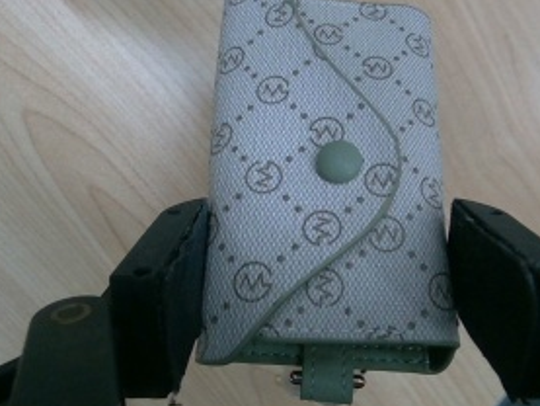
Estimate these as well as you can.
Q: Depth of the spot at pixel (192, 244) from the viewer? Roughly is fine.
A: 8 centimetres
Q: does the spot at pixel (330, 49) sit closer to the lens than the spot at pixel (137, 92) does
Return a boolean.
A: true
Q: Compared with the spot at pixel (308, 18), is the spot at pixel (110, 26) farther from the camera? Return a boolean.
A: true
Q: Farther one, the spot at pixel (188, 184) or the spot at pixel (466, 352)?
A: the spot at pixel (466, 352)
